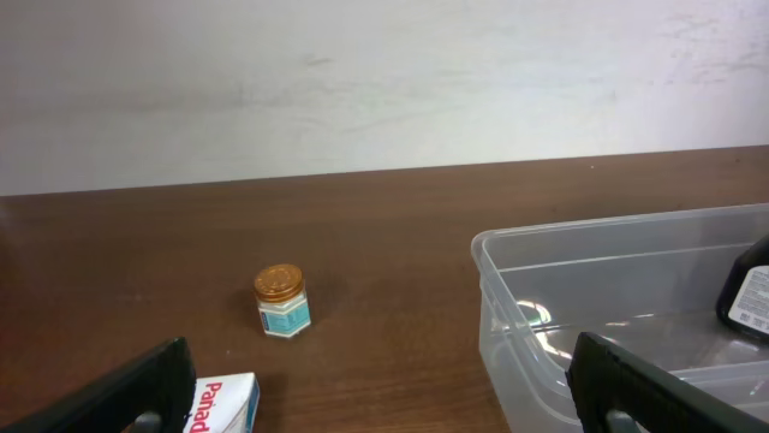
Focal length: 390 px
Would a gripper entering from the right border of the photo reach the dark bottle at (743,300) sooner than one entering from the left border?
yes
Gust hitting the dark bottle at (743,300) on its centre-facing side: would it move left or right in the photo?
right
